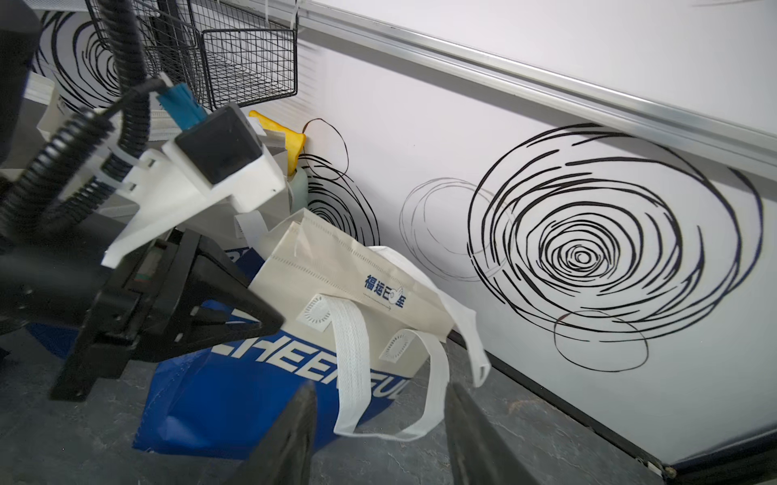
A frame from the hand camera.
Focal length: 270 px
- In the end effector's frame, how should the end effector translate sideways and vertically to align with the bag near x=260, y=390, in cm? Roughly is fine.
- Left 11 cm and down 13 cm
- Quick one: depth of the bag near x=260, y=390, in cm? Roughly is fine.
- Roughly 24 cm
